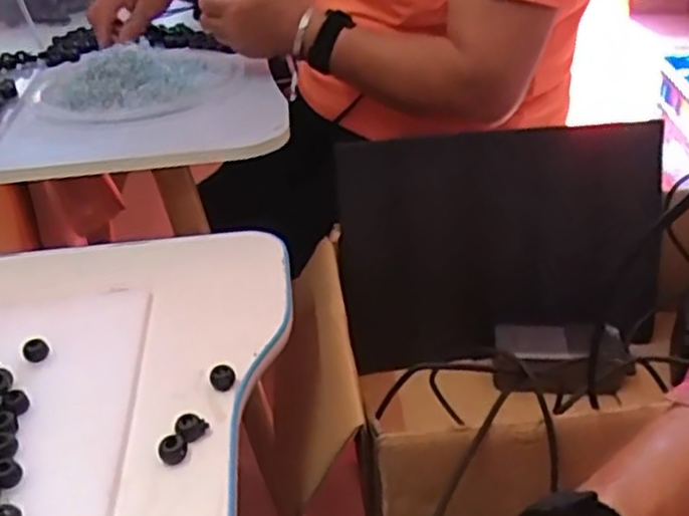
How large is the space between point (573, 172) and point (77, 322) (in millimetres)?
513

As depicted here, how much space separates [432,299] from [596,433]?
0.880 feet

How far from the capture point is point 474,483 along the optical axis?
1.776ft

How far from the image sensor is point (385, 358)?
773 millimetres

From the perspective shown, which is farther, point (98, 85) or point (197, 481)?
point (98, 85)

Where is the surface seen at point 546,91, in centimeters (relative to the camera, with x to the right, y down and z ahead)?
(24.9, -20.5, 89.8)

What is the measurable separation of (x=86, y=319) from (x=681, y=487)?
43.5 centimetres

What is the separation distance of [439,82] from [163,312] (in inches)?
15.66

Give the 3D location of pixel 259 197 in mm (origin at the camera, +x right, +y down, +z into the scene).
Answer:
(-109, -78, 936)

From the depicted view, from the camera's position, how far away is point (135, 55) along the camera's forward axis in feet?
2.679

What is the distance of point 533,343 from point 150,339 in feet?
1.391

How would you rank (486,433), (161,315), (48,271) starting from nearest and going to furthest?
(486,433), (161,315), (48,271)

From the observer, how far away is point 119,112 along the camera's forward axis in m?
0.745

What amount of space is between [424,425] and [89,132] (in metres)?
0.454

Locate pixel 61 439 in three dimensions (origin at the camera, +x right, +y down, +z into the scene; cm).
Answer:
(-18.5, 11.9, 47.8)

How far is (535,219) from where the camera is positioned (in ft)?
2.516

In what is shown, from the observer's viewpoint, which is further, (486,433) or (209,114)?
(209,114)

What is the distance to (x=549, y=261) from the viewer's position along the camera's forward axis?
0.768 metres

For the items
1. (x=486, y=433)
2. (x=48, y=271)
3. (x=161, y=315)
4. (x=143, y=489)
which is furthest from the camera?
(x=48, y=271)

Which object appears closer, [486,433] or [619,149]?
[486,433]

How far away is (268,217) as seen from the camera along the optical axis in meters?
0.957

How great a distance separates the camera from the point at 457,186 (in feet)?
2.454

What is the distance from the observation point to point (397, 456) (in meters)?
0.519
